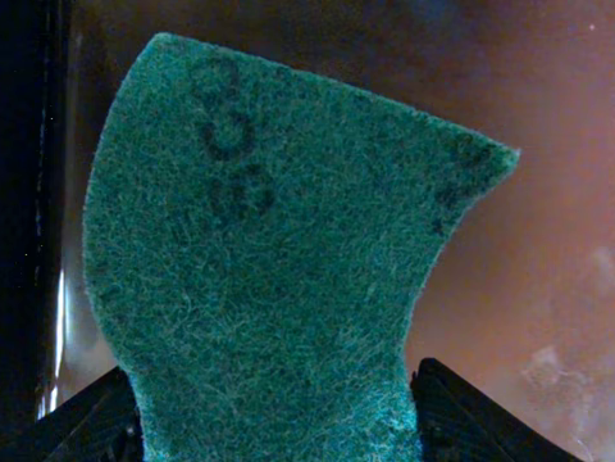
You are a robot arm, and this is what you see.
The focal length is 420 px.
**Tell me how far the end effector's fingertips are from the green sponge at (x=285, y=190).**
The green sponge at (x=285, y=190) is 0.048 metres away.

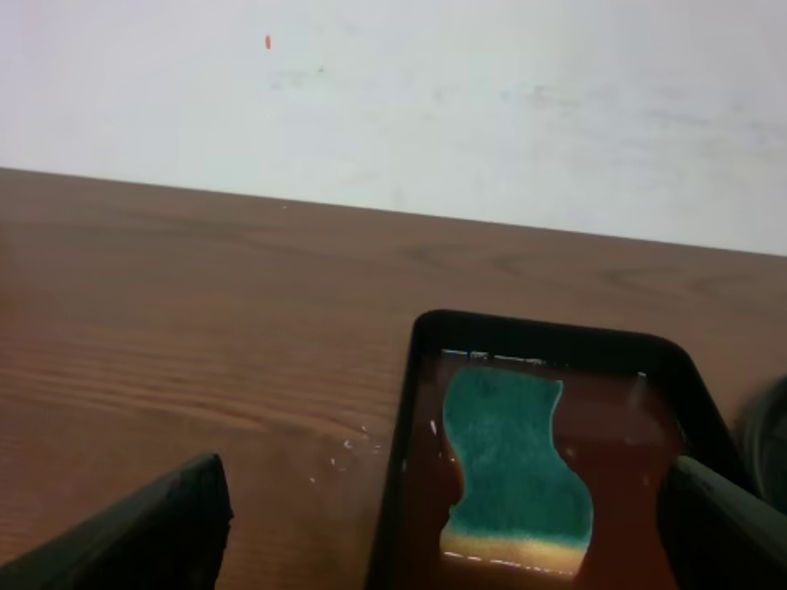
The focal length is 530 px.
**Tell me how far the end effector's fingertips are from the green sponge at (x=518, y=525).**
The green sponge at (x=518, y=525) is 0.170 metres away.

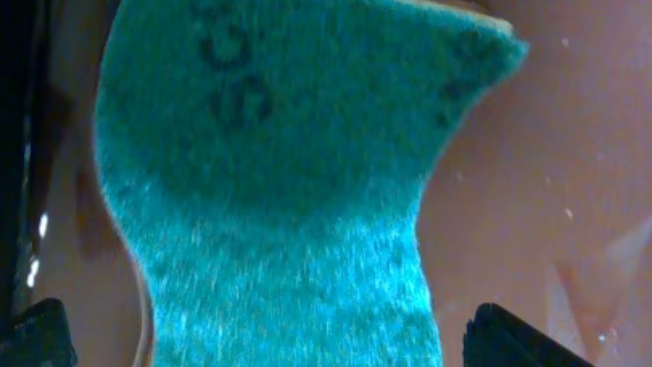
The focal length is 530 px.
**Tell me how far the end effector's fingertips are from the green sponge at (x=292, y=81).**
The green sponge at (x=292, y=81) is 0.045 metres away.

